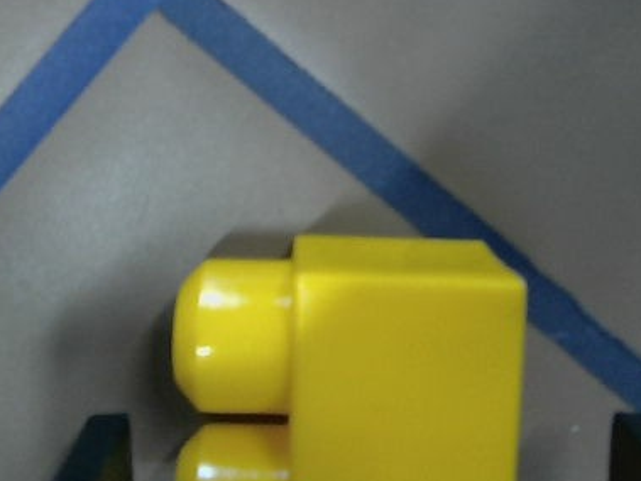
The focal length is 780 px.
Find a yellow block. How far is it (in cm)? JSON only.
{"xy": [379, 395], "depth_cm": 13.0}
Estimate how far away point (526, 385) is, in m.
0.17
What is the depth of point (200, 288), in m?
0.14
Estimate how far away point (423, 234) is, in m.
0.16
